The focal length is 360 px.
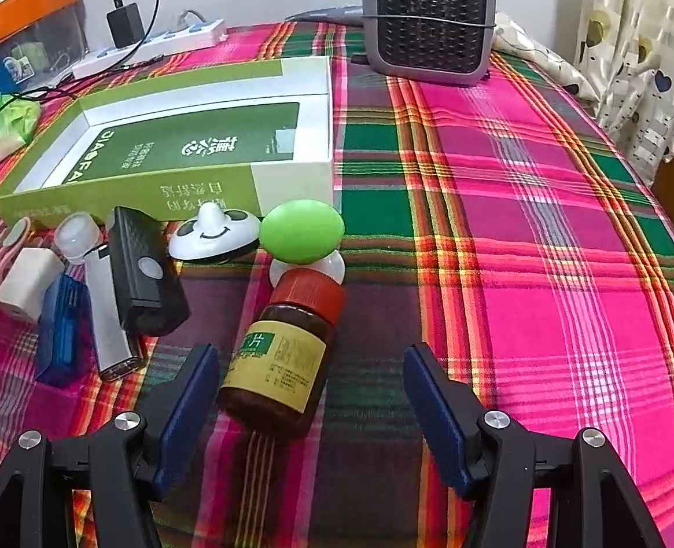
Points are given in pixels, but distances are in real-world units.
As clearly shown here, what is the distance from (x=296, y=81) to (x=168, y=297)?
206 mm

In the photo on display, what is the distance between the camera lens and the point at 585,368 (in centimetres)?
12.7

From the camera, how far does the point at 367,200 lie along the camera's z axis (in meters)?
0.189

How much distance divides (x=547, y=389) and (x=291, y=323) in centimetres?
10.7

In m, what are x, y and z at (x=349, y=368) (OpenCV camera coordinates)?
(0.005, 0.036, 0.134)

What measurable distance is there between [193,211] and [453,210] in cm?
13.9

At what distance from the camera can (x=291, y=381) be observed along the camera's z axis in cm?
10.0

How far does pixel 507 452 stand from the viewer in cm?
6.5

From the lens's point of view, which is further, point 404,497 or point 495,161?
point 495,161

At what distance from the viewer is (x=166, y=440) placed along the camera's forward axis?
0.067 meters

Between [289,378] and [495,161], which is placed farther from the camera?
[495,161]

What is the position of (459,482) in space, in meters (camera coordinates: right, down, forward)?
(0.028, 0.047, 0.067)

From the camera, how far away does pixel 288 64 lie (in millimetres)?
242

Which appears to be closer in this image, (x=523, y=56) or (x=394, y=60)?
(x=394, y=60)

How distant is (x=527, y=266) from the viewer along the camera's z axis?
161 millimetres

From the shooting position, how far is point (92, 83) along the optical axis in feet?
1.203

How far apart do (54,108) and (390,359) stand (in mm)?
507
